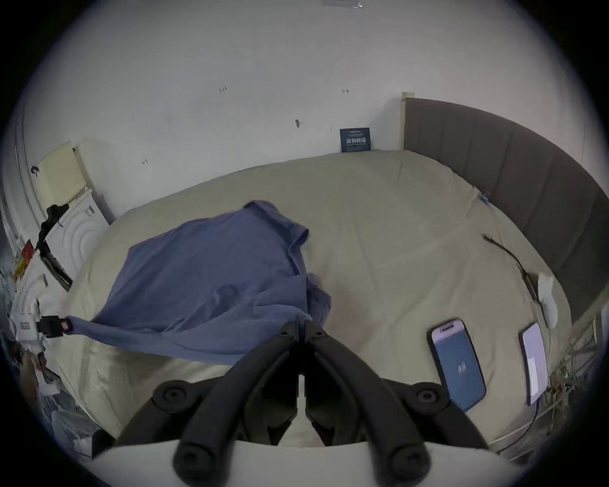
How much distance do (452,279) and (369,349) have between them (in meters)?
0.202

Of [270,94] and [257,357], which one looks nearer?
[257,357]

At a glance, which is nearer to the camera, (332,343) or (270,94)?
(332,343)

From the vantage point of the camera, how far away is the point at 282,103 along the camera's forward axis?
724 mm

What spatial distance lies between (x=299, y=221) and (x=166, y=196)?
38.20 inches

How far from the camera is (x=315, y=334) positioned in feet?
0.284

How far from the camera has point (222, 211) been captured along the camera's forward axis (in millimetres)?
550

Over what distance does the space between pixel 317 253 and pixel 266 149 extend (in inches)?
30.74

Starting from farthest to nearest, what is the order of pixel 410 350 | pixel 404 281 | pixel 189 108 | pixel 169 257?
pixel 189 108, pixel 169 257, pixel 404 281, pixel 410 350

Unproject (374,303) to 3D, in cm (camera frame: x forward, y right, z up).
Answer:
(26.2, 11.0, -9.4)

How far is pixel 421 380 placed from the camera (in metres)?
0.164

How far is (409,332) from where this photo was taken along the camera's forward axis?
218 mm

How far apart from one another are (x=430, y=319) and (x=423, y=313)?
16 mm

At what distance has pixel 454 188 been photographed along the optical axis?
426mm

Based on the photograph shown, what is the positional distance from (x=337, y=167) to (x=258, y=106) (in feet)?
1.745

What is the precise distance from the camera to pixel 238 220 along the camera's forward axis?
0.402 m

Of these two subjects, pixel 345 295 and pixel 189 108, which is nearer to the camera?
pixel 345 295

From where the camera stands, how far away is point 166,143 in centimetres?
73.4

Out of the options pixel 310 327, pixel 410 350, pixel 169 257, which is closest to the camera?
pixel 310 327

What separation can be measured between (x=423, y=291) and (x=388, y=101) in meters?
1.022

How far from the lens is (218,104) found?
670 millimetres

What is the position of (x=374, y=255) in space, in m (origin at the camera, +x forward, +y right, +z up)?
(0.329, 0.134, -0.021)

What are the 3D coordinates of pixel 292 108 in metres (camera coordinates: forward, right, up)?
(0.746, -0.062, 0.688)
